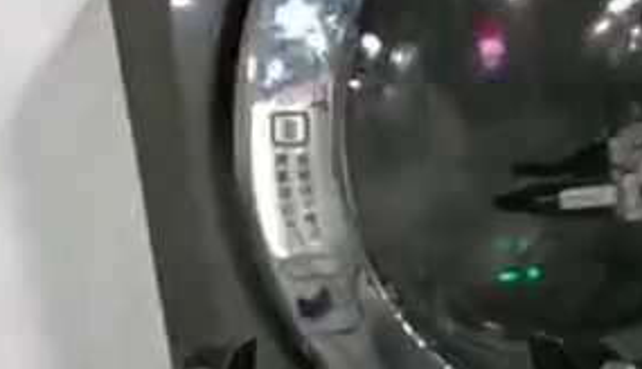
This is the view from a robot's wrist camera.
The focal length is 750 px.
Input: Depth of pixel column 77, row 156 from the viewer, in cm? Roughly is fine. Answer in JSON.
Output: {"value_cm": 112}
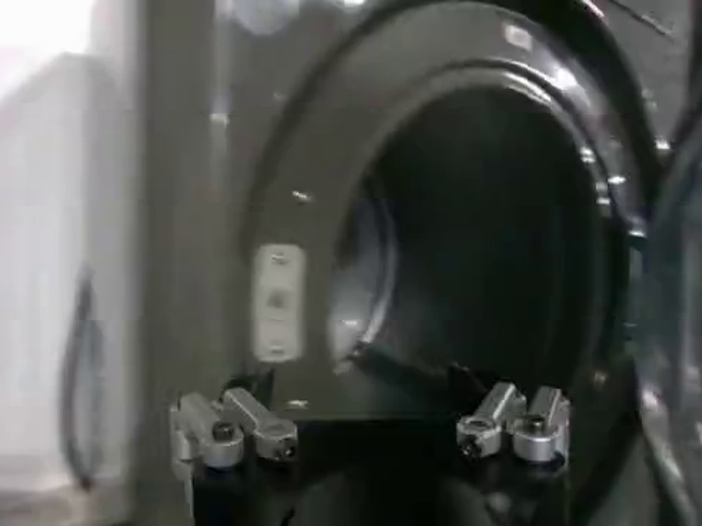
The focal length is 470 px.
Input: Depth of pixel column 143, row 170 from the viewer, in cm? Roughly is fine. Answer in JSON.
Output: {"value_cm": 29}
